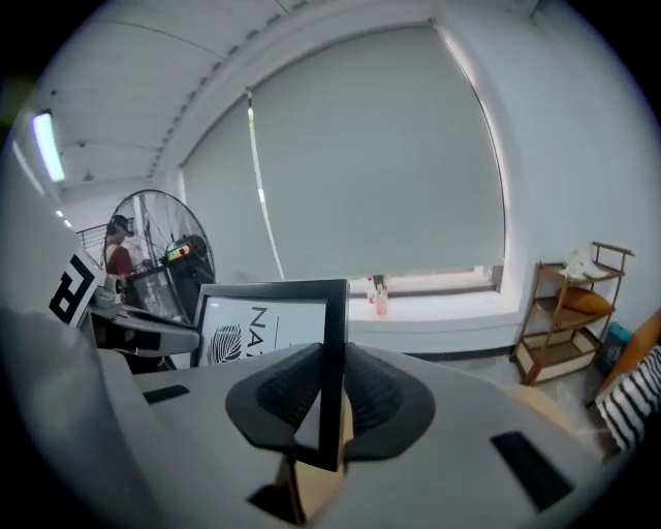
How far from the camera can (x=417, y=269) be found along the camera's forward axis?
104.7cm

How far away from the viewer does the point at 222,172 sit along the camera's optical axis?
1529 mm

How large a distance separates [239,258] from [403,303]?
188.6 centimetres

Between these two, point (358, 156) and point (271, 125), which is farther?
point (271, 125)

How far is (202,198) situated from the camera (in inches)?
71.74

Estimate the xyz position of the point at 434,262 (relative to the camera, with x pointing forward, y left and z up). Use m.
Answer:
(0.995, -0.727, 0.011)

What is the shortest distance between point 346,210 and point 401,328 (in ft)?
3.039

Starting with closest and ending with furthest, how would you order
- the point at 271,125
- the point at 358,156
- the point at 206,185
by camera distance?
the point at 358,156 → the point at 271,125 → the point at 206,185

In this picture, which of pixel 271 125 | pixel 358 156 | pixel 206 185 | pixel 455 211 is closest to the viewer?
pixel 455 211

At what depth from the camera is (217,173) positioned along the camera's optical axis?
5.135ft

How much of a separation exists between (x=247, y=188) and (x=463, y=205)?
6.301 feet

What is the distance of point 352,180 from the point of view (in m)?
1.053

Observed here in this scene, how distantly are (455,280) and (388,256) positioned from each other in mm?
674

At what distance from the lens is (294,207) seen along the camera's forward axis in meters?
1.290

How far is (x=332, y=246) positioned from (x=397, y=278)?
0.661 meters

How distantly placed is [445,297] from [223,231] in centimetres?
251.7

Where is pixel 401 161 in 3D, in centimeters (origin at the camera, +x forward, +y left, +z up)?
(89.5, -46.8, 69.4)

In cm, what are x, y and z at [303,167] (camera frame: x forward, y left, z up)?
(115.6, 23.5, 79.3)

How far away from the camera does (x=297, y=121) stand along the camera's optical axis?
3.416ft

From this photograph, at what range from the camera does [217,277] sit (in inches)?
85.82

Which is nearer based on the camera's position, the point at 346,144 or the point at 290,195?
the point at 346,144

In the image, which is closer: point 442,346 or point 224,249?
point 442,346

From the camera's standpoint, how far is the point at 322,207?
1197 millimetres
